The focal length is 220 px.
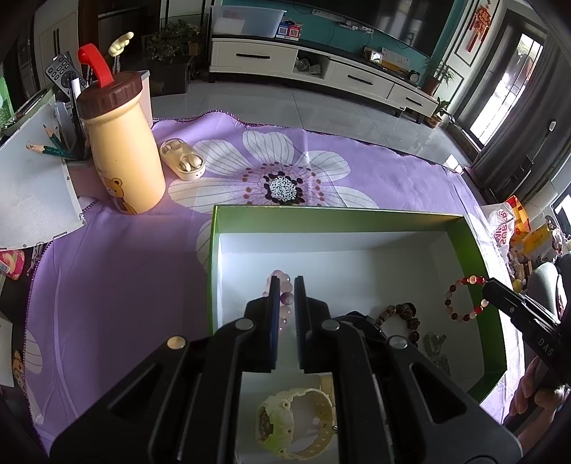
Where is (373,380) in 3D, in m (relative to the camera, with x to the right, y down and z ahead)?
(0.026, 0.046, 0.050)

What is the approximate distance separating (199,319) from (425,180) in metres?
0.432

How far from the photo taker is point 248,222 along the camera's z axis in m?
0.159

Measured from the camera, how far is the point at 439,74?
1394 mm

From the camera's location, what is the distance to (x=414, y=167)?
37.4cm

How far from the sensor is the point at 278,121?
1163mm

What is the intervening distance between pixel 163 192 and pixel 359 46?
204.3cm

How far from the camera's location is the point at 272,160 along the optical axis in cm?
28.6

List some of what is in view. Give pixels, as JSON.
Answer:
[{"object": "cream plastic watch", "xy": [297, 423]}]

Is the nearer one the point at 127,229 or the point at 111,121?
the point at 111,121

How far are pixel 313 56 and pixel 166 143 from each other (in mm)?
1620

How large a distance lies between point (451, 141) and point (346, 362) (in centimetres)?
292.6

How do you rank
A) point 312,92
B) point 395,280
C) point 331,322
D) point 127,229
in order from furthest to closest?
point 312,92, point 395,280, point 127,229, point 331,322

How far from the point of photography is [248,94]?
4.229ft

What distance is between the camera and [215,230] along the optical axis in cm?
13.0

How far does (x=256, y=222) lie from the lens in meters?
0.160

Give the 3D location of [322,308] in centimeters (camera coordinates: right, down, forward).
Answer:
(1.7, 3.7, 9.3)

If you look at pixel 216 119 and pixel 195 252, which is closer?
pixel 195 252
